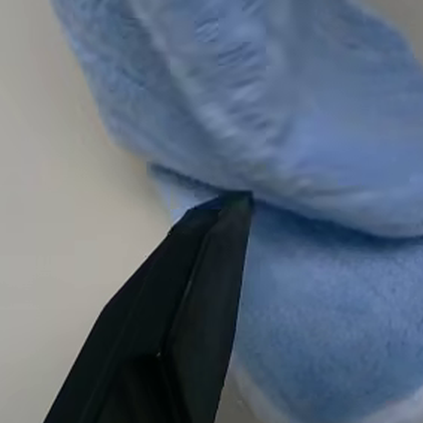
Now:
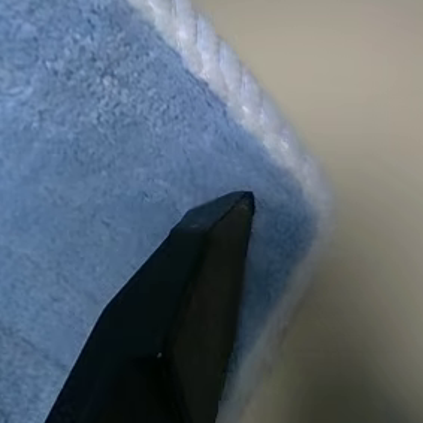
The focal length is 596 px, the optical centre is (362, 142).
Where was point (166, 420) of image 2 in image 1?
on the gripper
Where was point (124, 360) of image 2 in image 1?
on the gripper
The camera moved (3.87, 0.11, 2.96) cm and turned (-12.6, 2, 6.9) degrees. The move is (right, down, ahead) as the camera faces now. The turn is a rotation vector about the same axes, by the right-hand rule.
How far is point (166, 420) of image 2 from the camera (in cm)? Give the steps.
Match in image 1: it moves with the camera, so can't triangulate
Estimated depth ≈ 7.8 cm
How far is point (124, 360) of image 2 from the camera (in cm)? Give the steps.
Match in image 1: it moves with the camera, so can't triangulate
Estimated depth ≈ 6.9 cm
